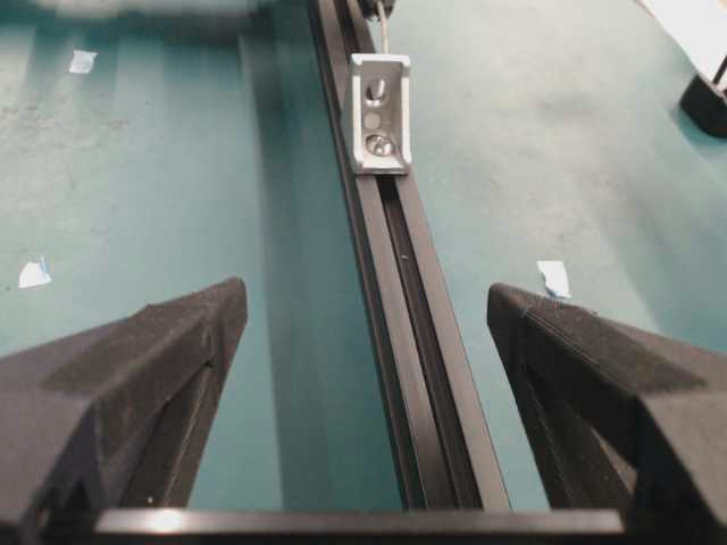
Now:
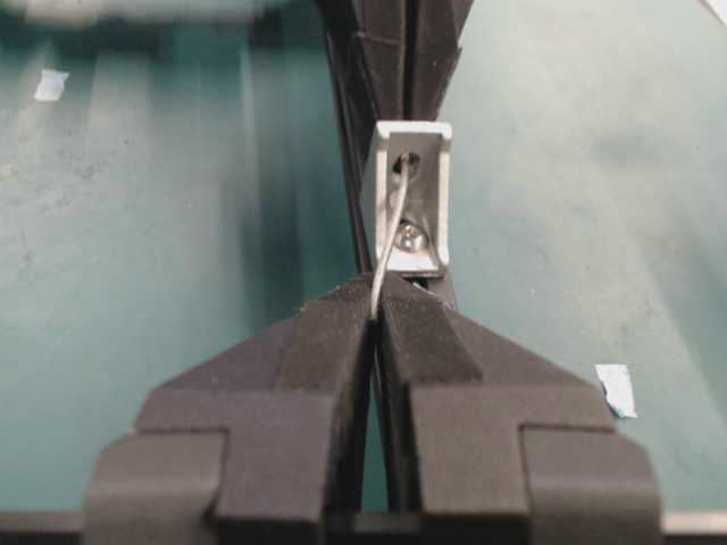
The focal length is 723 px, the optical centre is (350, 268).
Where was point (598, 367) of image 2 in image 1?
[538, 262]
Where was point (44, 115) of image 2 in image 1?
[79, 83]
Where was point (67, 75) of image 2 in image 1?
[96, 54]
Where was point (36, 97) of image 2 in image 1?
[71, 70]
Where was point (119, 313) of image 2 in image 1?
[150, 223]
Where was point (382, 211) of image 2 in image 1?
[358, 123]
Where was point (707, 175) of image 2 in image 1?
[633, 128]
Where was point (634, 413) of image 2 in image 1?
[568, 294]
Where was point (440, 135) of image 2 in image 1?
[401, 63]
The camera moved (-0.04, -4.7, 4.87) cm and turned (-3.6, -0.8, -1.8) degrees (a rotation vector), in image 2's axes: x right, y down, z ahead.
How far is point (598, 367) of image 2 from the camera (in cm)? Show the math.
Match in image 1: (538, 262)
Lens distortion: small
Corrected for the turn = (538, 262) rotated by (3.6, 0.8, 1.8) degrees = (550, 222)
Shift in y = 222 − 367 = -145 px
Pixels from centre = 222 − 268 = -46 px
Depth = (focal length × move down − pixels from centre × move ahead) ÷ shift = (723 × (-4.7) − (-46) × 4.87) ÷ (-145) = (-3398.1 − (-224.02)) ÷ (-145) = -3174.08 ÷ (-145) = 21.9 cm
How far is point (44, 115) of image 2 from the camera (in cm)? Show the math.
Match in image 1: (79, 83)
Lens distortion: small
Corrected for the turn = (79, 83) rotated by (3.6, 0.8, 1.8) degrees = (92, 26)
Shift in y = 26 − 115 = -89 px
Pixels from centre = 26 − 268 = -242 px
Depth = (focal length × move down − pixels from centre × move ahead) ÷ shift = (723 × (-4.7) − (-242) × 4.87) ÷ (-89) = (-3398.1 − (-1178.54)) ÷ (-89) = -2219.56 ÷ (-89) = 24.9 cm
